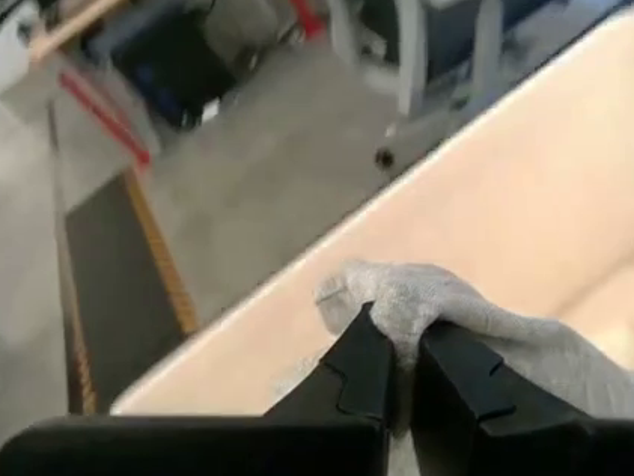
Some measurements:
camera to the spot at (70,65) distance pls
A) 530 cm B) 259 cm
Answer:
B) 259 cm
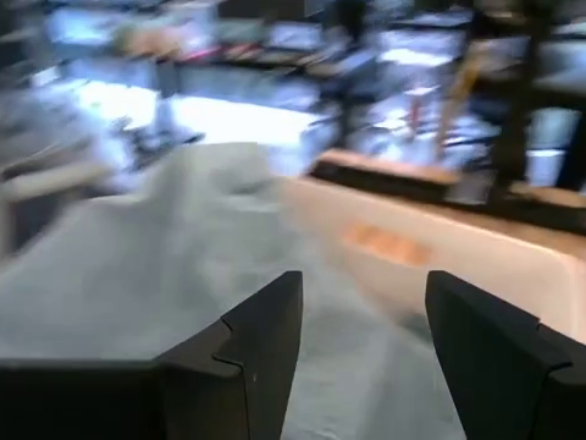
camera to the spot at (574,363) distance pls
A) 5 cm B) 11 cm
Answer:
A) 5 cm
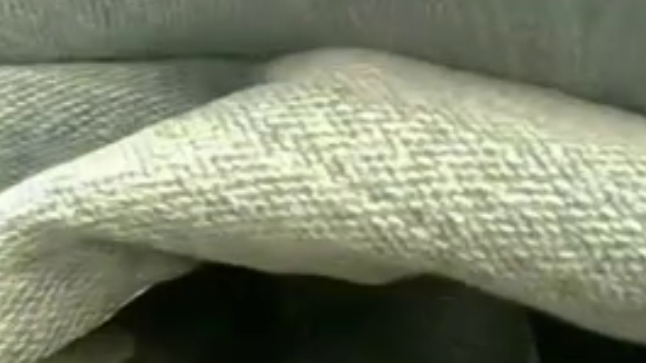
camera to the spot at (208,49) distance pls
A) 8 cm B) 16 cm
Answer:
A) 8 cm
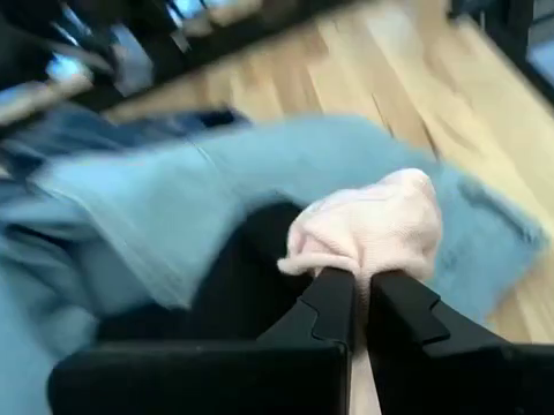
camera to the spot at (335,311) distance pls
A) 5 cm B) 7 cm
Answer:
B) 7 cm
